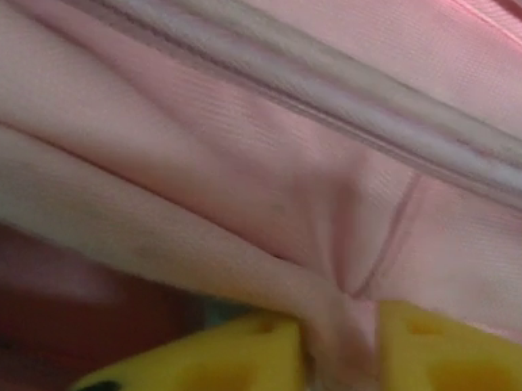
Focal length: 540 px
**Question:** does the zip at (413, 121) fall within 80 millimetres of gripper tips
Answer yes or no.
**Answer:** Yes.

